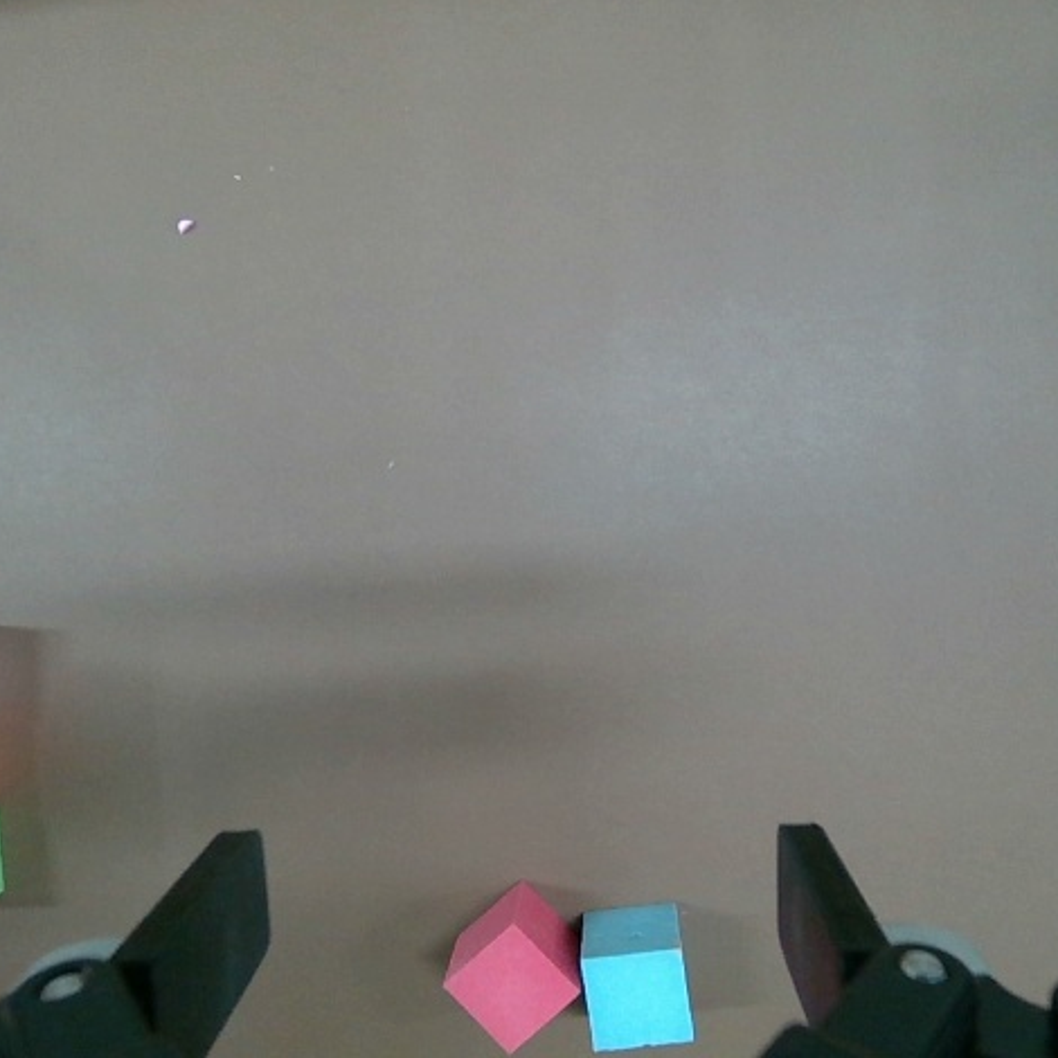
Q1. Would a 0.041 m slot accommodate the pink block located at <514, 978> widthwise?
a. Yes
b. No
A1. b

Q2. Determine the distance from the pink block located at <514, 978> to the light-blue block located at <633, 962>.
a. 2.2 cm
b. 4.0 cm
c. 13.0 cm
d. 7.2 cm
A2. d

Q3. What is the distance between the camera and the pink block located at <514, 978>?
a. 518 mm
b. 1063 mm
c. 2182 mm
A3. a

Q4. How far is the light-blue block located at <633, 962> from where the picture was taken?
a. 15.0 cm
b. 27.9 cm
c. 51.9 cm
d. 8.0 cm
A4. c

